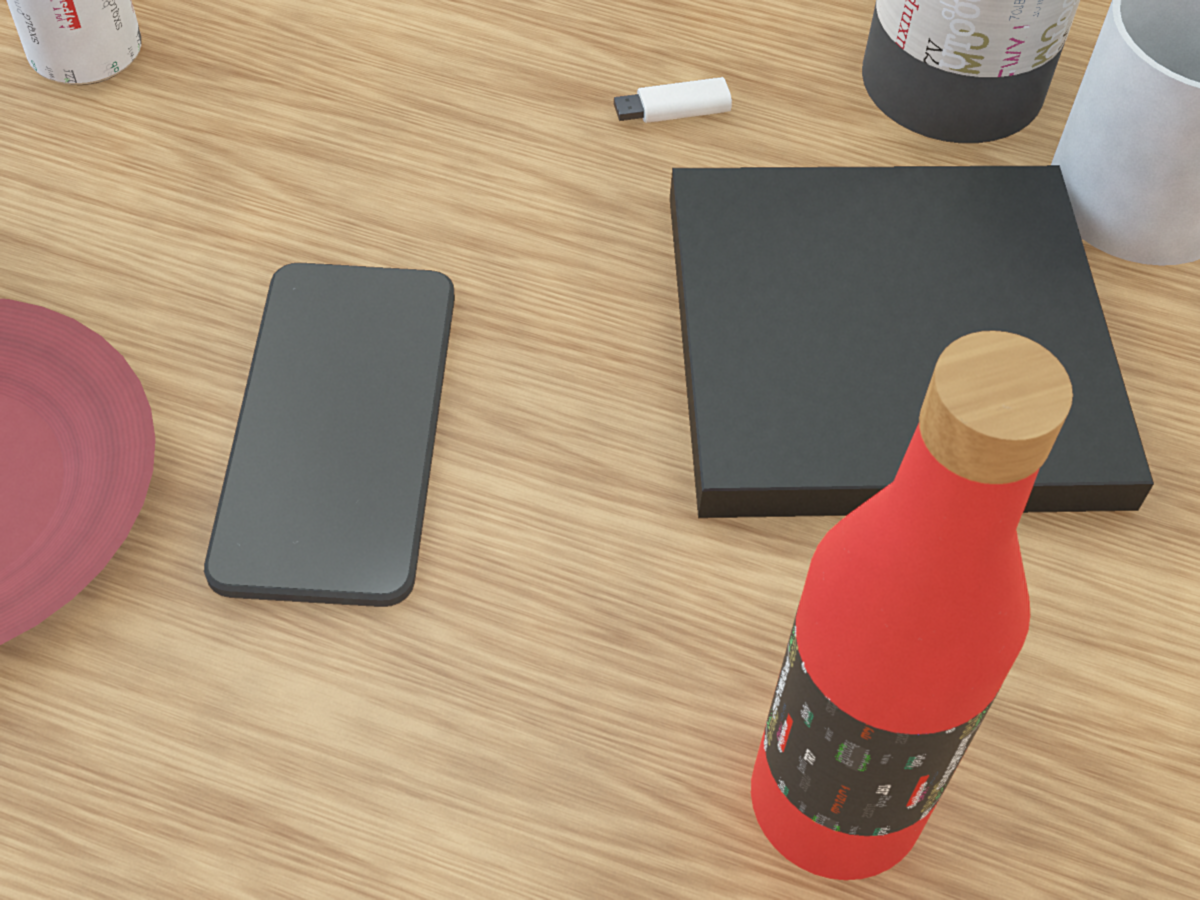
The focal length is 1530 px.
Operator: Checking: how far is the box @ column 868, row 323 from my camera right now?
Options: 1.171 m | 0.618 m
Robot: 0.618 m
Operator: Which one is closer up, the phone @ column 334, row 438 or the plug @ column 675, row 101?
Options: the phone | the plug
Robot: the phone
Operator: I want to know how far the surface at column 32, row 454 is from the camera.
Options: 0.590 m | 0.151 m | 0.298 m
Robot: 0.590 m
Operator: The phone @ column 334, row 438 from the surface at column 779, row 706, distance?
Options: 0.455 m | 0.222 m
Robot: 0.222 m
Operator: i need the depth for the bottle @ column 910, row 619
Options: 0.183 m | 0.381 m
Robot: 0.381 m
